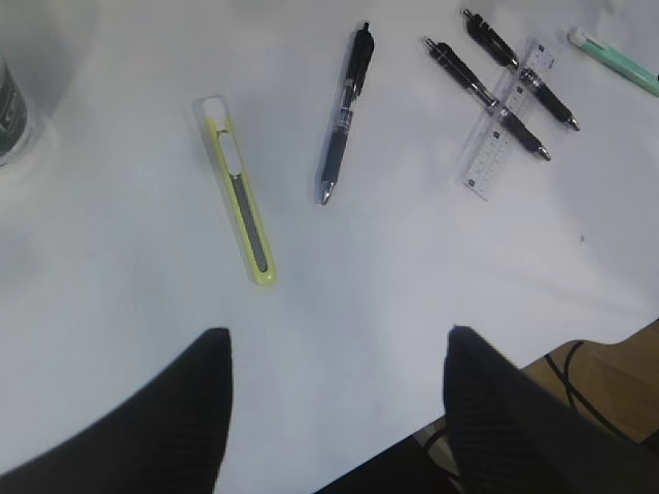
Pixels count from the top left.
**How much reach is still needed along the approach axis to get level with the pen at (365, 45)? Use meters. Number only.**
0.31

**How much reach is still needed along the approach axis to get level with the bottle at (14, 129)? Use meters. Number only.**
0.16

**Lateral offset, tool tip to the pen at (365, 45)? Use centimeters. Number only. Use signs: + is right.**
2

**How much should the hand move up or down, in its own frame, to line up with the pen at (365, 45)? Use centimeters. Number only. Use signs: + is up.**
6

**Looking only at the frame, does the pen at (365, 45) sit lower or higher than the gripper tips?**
Higher.

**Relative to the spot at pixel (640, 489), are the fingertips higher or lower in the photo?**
Higher.

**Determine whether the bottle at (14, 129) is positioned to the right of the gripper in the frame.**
Nope.

